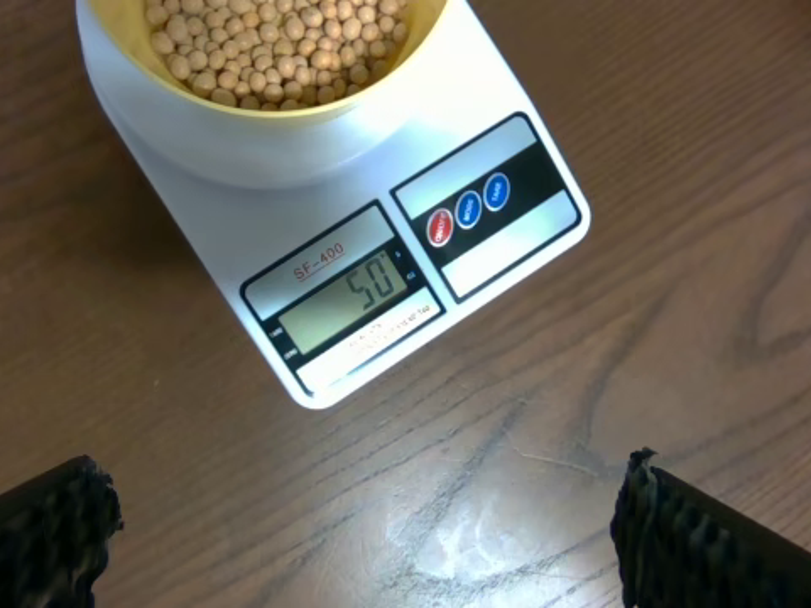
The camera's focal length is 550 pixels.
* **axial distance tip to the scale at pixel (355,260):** 13.7 centimetres
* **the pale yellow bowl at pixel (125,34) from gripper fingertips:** 15.5 centimetres
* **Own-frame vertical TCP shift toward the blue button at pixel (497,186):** up
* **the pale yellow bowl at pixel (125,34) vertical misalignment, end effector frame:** up 7.3 centimetres
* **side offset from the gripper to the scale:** left 0.5 centimetres
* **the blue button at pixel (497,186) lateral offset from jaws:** right 5.4 centimetres
